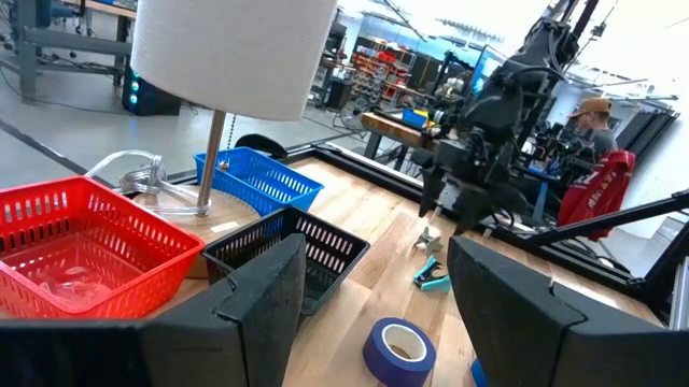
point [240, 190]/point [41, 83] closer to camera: Point [240, 190]
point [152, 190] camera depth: 0.384m
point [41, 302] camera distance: 0.204m
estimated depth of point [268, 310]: 0.072m
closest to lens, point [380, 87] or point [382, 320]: Point [382, 320]
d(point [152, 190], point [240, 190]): 0.102m
